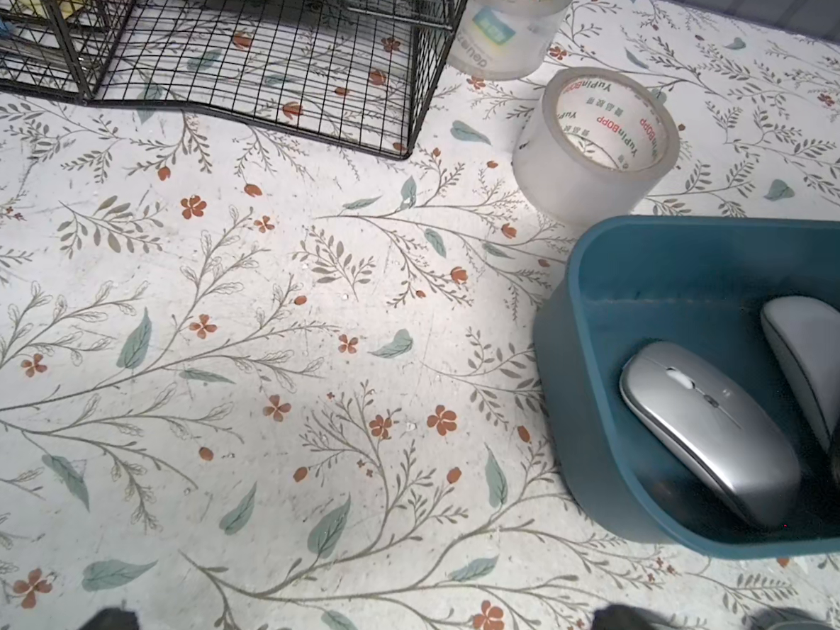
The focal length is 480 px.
**Question:** distance from camera to the white mouse at (819, 347)?
[1] 51.8 centimetres
[2] 16.8 centimetres
[3] 29.5 centimetres
[4] 91.1 centimetres
**Answer:** [3] 29.5 centimetres

**Question:** Tell me the width of the tape roll at (611, 149) in the real world.
[1] 8.8 centimetres
[2] 19.4 centimetres
[3] 13.0 centimetres
**Answer:** [1] 8.8 centimetres

**Question:** Which one is deeper in the image, the storage box or the tape roll at (611, 149)?
[1] the tape roll
[2] the storage box
**Answer:** [1] the tape roll

